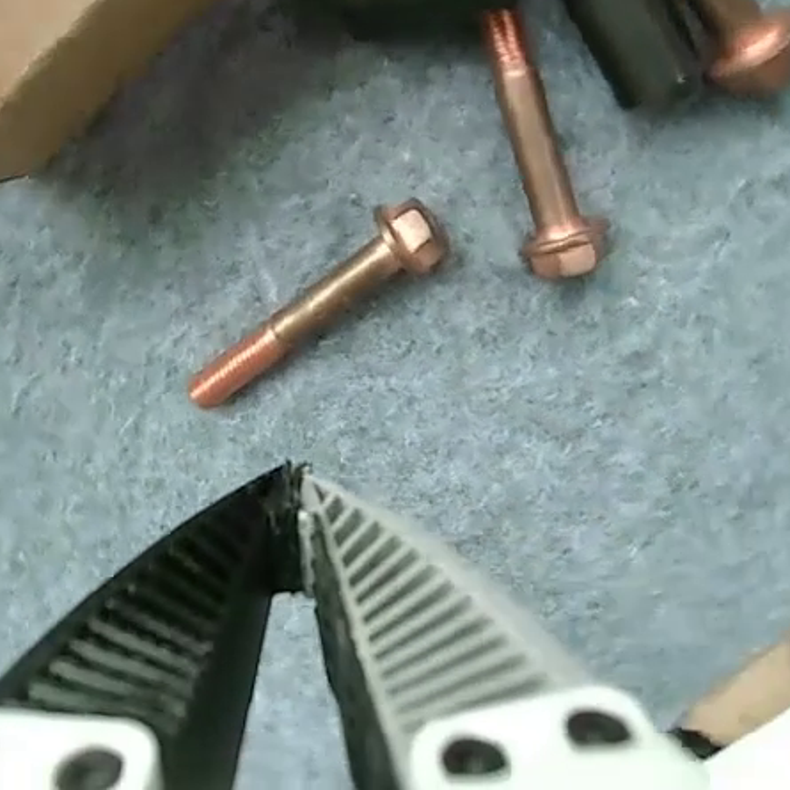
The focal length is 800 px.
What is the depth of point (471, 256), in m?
0.188
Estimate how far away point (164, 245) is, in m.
0.196
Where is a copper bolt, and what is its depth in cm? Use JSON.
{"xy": [409, 244], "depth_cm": 17.3}
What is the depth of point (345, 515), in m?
0.115
